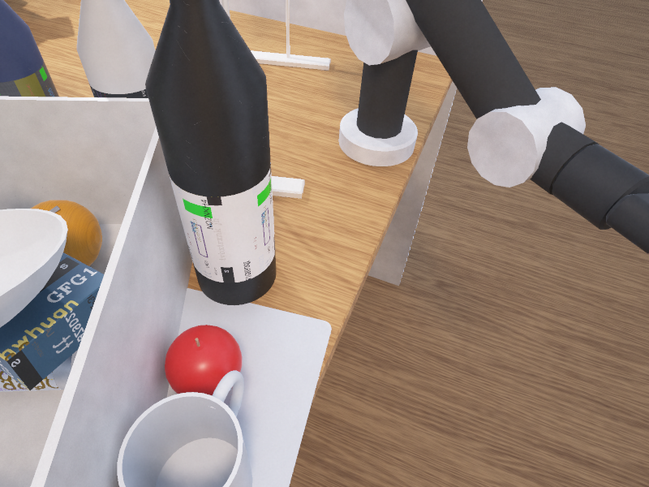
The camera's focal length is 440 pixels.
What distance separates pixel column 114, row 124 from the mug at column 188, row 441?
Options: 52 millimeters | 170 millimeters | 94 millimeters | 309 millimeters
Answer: 309 millimeters
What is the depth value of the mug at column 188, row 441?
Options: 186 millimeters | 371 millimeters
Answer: 371 millimeters
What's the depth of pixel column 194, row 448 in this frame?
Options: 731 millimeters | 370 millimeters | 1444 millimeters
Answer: 370 millimeters
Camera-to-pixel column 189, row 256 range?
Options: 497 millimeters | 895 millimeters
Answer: 497 millimeters
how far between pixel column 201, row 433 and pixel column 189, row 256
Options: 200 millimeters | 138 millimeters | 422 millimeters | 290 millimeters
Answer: 200 millimeters
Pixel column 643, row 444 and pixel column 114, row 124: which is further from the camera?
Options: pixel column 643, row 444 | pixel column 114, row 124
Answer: pixel column 643, row 444
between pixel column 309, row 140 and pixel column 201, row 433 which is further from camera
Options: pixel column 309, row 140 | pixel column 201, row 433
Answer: pixel column 309, row 140
